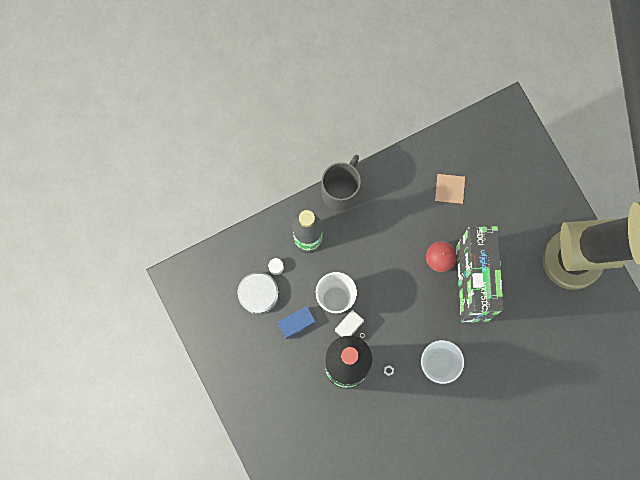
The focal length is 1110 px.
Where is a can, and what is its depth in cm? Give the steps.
Location: (258, 293)
Endpoints: (258, 272), (258, 313)
Span in pixels = 313 − 272 = 41 px
Physical span ≈ 8.6 cm
Depth = focal length × physical span / span in pixels = 1110 × 8.6 / 41 = 232.8 cm
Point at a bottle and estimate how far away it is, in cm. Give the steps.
Location: (348, 361)
Endpoints: (327, 352), (367, 371)
Span in pixels = √((367 − 327)² + (371 − 352)²) = 44 px
Physical span ≈ 8.2 cm
Depth = focal length × physical span / span in pixels = 1110 × 8.2 / 44 = 206.9 cm
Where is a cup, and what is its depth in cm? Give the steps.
Location: (336, 292)
Endpoints: (316, 292), (356, 292)
Span in pixels = 356 − 316 = 40 px
Physical span ≈ 8.3 cm
Depth = focal length × physical span / span in pixels = 1110 × 8.3 / 40 = 230.3 cm
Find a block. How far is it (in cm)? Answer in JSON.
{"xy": [349, 324], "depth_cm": 228.6}
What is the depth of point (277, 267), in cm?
232.3
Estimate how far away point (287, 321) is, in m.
2.300
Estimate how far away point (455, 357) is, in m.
2.280
